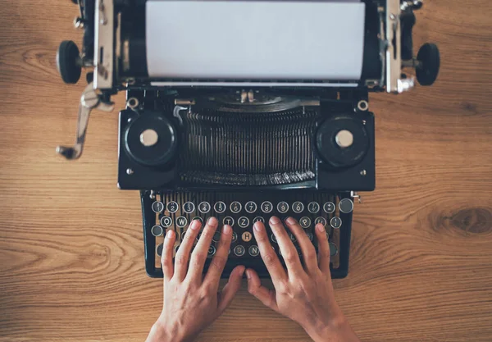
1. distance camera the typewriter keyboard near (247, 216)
0.841 meters
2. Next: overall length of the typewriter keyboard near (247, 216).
0.250 meters
